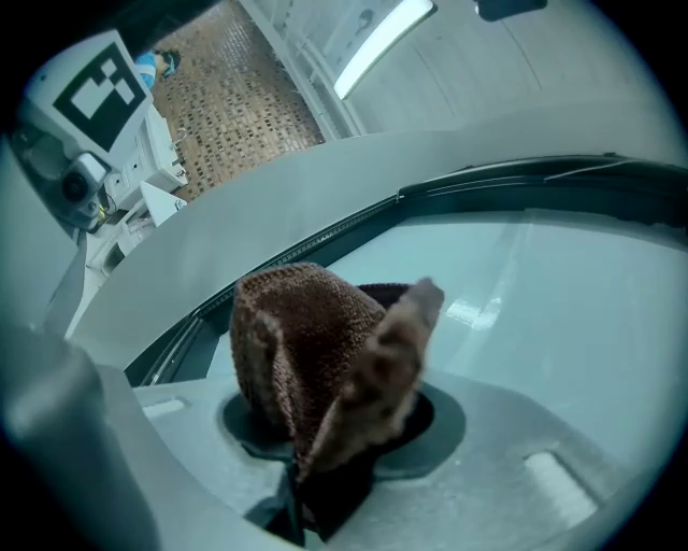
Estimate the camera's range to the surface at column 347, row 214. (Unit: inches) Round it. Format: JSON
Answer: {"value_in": 23}
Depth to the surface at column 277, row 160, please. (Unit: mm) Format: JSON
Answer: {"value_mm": 436}
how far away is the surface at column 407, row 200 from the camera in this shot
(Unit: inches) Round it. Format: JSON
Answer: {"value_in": 21}
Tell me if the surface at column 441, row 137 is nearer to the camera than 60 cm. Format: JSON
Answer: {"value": false}
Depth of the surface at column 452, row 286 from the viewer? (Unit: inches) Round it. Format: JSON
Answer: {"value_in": 8}
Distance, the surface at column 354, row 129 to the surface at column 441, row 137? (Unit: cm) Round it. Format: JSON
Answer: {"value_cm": 128}
